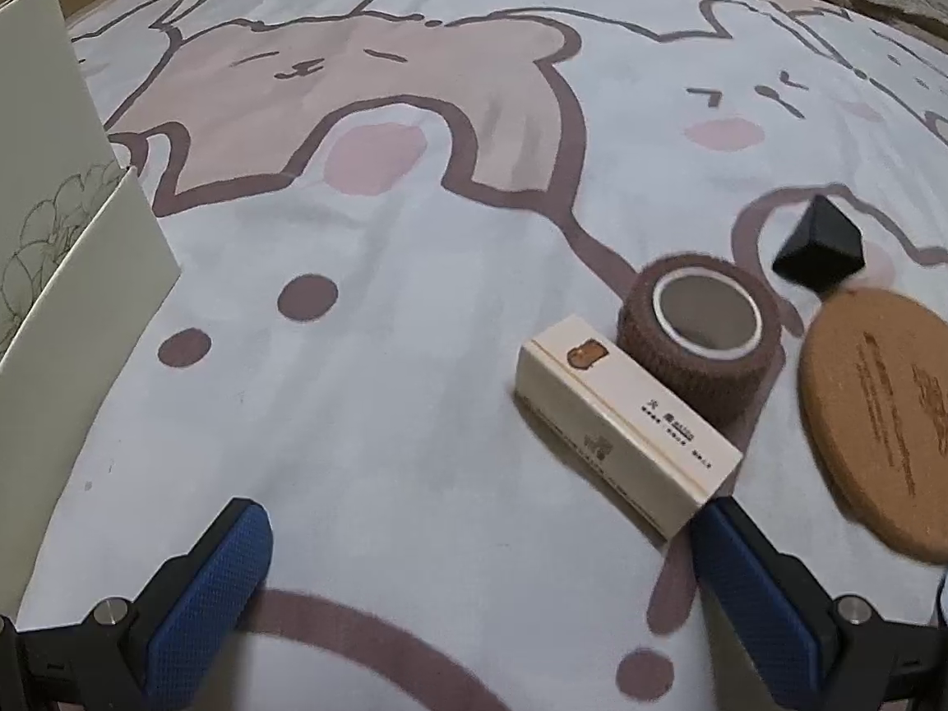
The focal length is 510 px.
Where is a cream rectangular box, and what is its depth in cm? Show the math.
Pixel: (604, 404)
Edges: (583, 458), (655, 379)
Size in the image = √((655 - 583)² + (458 - 379)²) = 107 px
Actual size ≈ 2.4 cm
Depth = focal length × actual size / size in the image = 510 × 2.4 / 107 = 11.4 cm
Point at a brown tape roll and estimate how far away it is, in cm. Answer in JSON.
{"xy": [700, 323], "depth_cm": 11.5}
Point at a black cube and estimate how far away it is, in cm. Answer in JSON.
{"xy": [823, 248], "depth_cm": 13.6}
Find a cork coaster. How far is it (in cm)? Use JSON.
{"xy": [901, 408], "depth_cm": 11.0}
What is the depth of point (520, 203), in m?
0.18
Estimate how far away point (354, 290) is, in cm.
15.5
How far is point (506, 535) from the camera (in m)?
0.11
